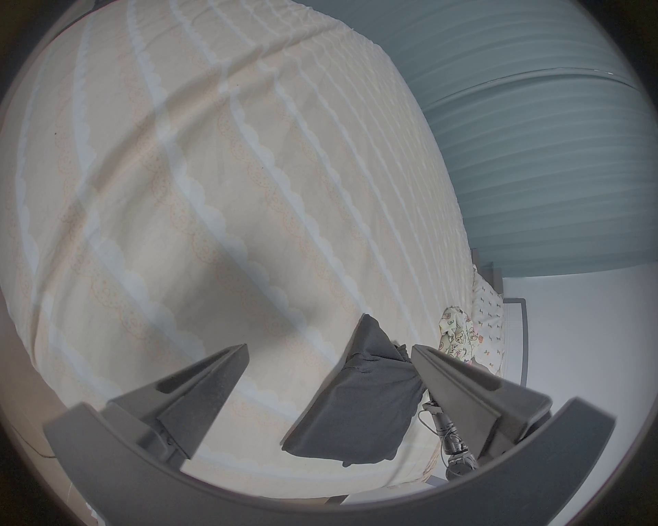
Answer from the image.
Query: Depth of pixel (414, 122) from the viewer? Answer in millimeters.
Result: approx. 552 mm
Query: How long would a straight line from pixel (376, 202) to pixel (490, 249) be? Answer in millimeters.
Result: approx. 1752 mm
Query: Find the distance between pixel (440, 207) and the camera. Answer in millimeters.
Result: approx. 588 mm
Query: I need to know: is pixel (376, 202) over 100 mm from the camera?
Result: yes
